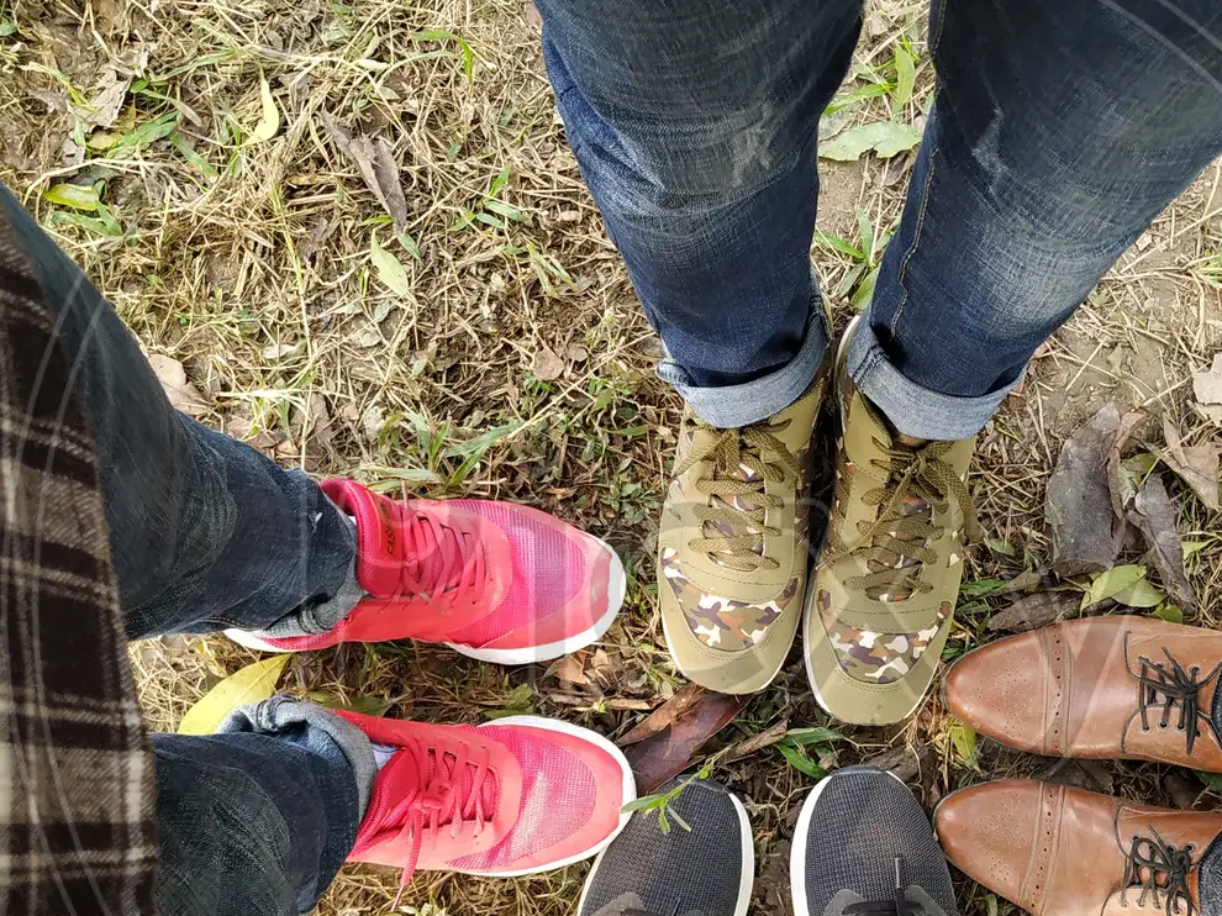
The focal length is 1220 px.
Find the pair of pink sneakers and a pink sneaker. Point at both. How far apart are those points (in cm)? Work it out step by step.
Pair of pink sneakers: at (500, 622), depth ≈ 82.3 cm
Pink sneaker: at (469, 579), depth ≈ 80.0 cm
Difference across the image ≈ 3.3 cm
Depth difference = 82.3 - 80.0 = 2.3 cm
Distance = √(difference across the image² + depth difference²) = √(3.3² + 2.3²) = 4.0 cm
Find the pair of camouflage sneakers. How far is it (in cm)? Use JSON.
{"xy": [852, 569], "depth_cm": 78.4}
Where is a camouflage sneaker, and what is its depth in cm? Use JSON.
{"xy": [885, 567], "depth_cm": 78.2}
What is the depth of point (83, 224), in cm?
87.2
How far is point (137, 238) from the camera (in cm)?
87.4
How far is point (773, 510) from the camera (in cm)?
77.4
